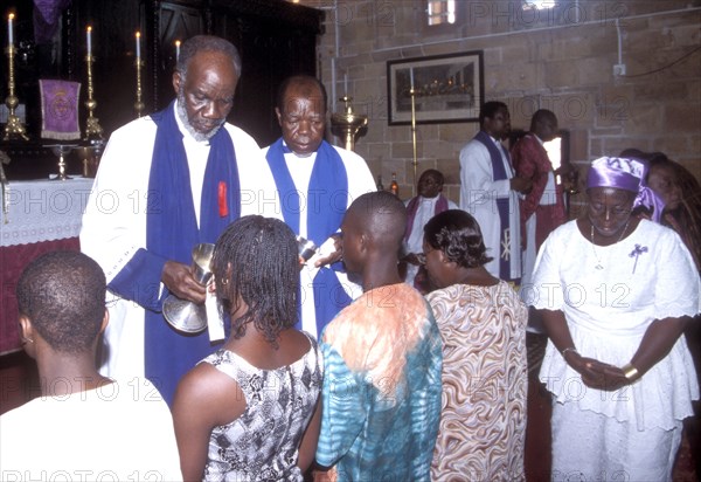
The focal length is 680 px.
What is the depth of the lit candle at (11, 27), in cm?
436.7
